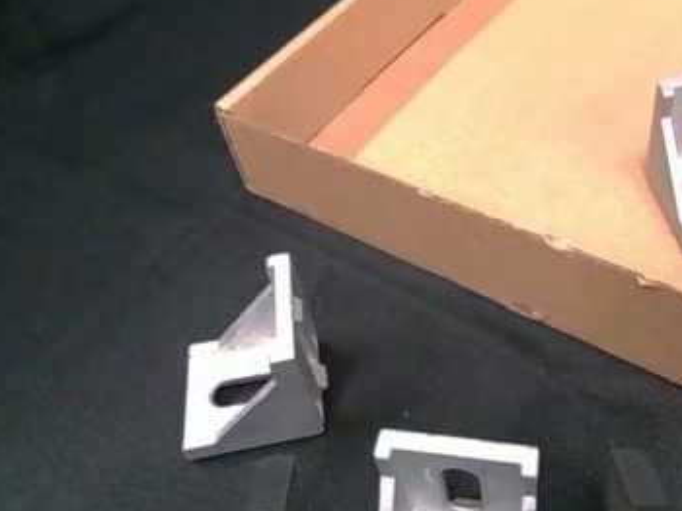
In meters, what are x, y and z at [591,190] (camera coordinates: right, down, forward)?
(0.087, -0.023, 0.261)

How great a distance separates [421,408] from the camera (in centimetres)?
21.9

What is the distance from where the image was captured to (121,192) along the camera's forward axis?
305 mm

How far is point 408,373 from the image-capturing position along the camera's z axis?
0.228m

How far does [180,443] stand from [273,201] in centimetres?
9.6

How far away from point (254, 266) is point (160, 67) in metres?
0.141

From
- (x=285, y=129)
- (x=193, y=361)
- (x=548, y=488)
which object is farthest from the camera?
(x=285, y=129)

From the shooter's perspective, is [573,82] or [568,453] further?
[573,82]

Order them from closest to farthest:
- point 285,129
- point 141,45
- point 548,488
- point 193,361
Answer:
point 548,488 < point 193,361 < point 285,129 < point 141,45

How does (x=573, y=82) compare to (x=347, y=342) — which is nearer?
(x=347, y=342)

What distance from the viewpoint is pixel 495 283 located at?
23.1cm

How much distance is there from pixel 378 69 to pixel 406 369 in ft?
0.480

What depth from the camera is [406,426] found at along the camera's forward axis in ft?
0.710

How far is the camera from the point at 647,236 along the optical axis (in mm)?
243

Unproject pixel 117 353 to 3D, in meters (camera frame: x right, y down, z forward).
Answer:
(-0.071, 0.031, 0.252)

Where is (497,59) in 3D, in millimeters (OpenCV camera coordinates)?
(67, -83, 318)

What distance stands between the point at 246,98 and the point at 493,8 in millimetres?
142

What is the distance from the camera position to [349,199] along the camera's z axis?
0.822ft

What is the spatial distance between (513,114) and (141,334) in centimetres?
15.9

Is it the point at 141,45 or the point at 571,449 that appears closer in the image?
the point at 571,449

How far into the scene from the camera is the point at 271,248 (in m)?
0.271

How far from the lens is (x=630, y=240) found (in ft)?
0.797

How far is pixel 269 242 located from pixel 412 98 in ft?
0.291
